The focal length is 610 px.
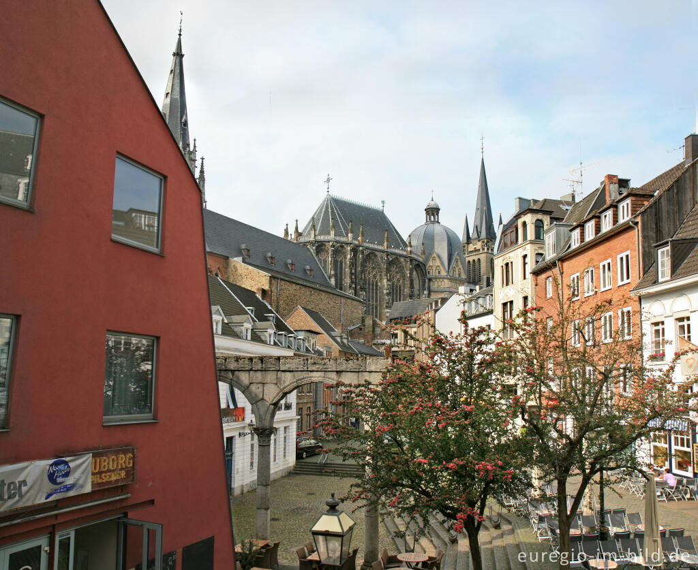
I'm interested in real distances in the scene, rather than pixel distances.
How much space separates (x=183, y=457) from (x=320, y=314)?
4530 centimetres

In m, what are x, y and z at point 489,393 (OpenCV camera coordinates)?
(2.57, 1.98, 11.04)

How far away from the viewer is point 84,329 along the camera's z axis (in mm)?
7977

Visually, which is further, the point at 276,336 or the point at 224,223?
the point at 224,223

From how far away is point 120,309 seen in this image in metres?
8.61

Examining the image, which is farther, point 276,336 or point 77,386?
point 276,336

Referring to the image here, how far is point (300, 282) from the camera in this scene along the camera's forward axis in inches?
2399

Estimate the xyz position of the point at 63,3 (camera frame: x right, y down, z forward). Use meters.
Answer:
(-3.76, -3.71, 7.98)

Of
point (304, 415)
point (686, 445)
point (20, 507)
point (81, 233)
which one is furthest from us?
point (304, 415)

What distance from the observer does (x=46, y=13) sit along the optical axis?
7.70 meters

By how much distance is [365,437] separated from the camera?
10.8 metres

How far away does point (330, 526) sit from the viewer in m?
8.63

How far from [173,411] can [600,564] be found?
8.47m

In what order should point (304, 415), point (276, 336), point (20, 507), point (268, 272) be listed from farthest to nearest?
point (268, 272) > point (304, 415) > point (276, 336) > point (20, 507)

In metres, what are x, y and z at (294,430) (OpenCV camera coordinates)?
(-2.92, 7.86, 32.62)

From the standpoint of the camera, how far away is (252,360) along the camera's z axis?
16.2 meters

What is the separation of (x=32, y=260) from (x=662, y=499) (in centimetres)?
1727

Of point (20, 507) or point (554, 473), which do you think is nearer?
point (20, 507)

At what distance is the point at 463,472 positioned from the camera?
32.2 feet

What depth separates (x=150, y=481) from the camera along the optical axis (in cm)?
885

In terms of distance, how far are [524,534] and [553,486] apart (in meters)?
4.55

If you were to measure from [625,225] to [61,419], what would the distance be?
19070 millimetres

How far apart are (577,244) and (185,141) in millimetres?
43988
